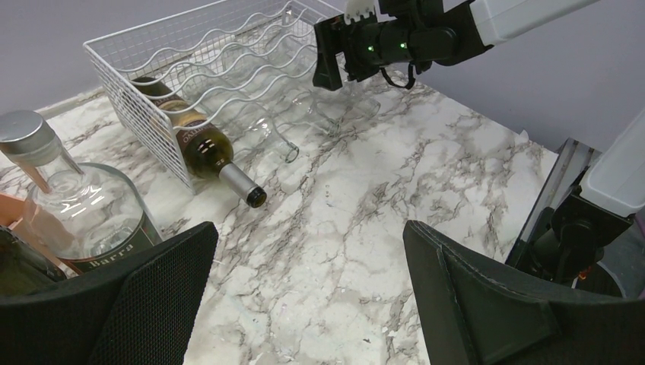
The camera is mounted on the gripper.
the silver cap @ <27, 134> sideways distance from gripper ... left by 19.8 centimeters
camera range to the wine bottle @ <204, 144> ... 45.1 centimeters
the wine bottle @ <204, 144> left-right offset ... left by 15.6 centimeters
